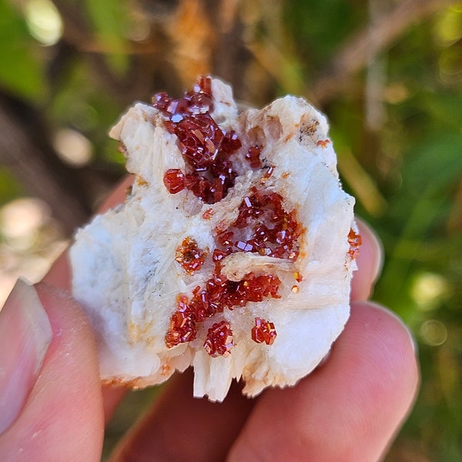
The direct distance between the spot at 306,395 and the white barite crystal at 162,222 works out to 4 centimeters.
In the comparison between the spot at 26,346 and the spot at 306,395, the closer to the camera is the spot at 26,346.
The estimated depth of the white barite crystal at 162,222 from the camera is 11 centimeters.
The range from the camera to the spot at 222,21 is 15 centimeters.
